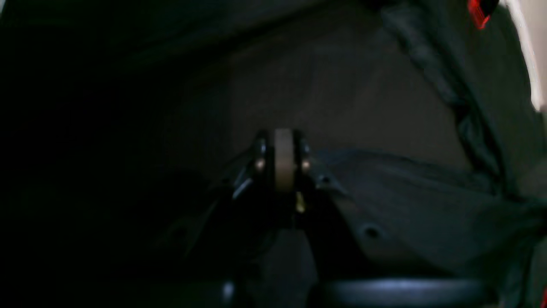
Between pixel x=451, y=121 and pixel x=387, y=27, the more distant from the lens is pixel x=451, y=121.
Measured from the camera, the closer of pixel x=204, y=39 and pixel x=466, y=79 is pixel x=204, y=39.
Depth-wise, pixel x=363, y=191 exceeds pixel x=193, y=160 by 7.8 centimeters.
Relative to the camera, pixel x=115, y=32 sits at a depth of 17.9 centimeters.
From pixel x=451, y=121 to pixel x=193, y=160 it is 36.7 centimeters.
